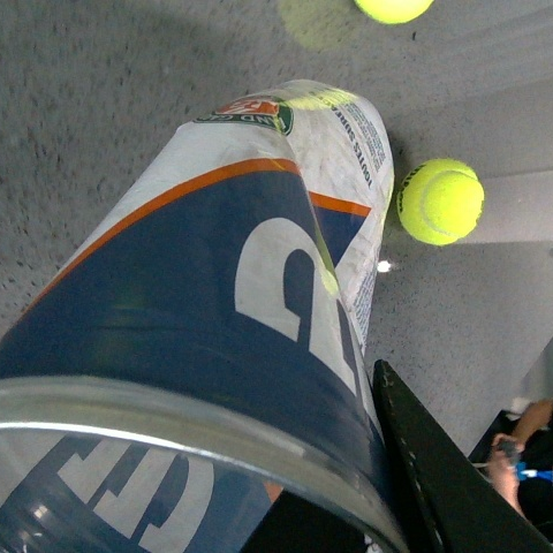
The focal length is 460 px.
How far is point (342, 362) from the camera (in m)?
0.079
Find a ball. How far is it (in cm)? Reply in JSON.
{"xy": [441, 195], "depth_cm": 34.1}
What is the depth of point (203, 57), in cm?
23.5
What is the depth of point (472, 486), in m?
0.065
